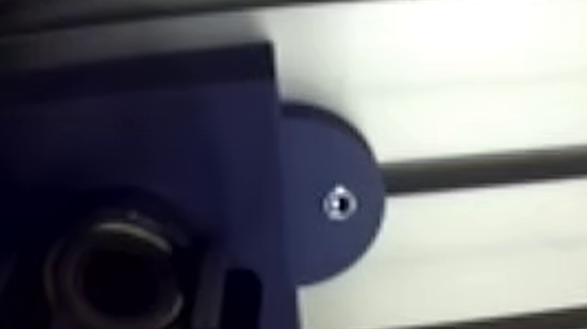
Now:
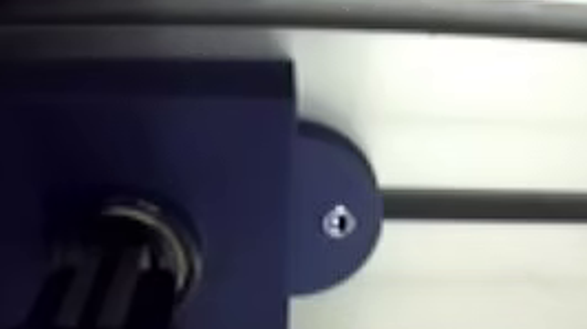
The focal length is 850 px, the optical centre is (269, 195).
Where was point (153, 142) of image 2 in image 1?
[135, 141]
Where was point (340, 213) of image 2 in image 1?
[340, 194]
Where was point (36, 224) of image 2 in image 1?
[27, 240]
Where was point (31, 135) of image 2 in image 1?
[11, 149]
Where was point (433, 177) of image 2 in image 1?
[433, 146]
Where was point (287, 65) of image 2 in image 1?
[266, 46]
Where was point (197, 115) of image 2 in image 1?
[177, 108]
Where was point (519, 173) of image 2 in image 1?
[521, 132]
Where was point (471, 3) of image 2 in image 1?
out of view
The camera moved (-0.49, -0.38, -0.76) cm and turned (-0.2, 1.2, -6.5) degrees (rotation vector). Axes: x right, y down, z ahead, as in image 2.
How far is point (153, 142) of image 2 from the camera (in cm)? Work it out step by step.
Same point in image 1: (135, 141)
Lens distortion: small
Without the rotation = (135, 141) rotated by (0.2, -1.2, 6.5) degrees = (124, 122)
Disparity in x = 124 - 153 = -29 px
Pixels from centre = 124 - 269 = -145 px
Depth = (focal length * move right - pixels from centre * move ahead) / disparity = (850 * (-0.49) - (-145) * (-0.76)) / (-29) = (-416.5 - 110.2) / (-29) = -526.7 / (-29) = 18.2 cm
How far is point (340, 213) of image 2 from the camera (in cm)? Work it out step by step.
Same point in image 1: (340, 194)
Lens distortion: small
Without the rotation = (340, 194) rotated by (0.2, -1.2, 6.5) degrees = (322, 198)
Disparity in x = 322 - 340 = -18 px
Pixels from centre = 322 - 269 = 53 px
Depth = (focal length * move right - pixels from centre * move ahead) / disparity = (850 * (-0.49) - 53 * (-0.76)) / (-18) = (-416.5 - (-40.28)) / (-18) = -376.22 / (-18) = 20.9 cm
